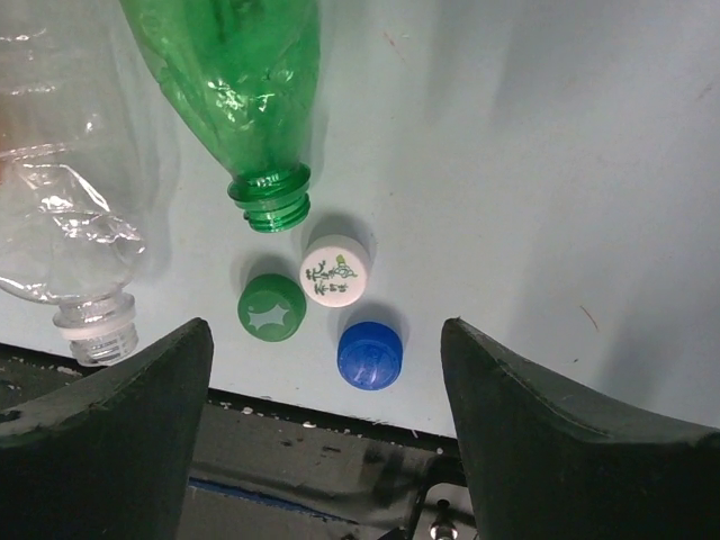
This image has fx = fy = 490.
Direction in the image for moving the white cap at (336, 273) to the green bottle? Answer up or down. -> up
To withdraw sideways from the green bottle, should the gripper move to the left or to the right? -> right
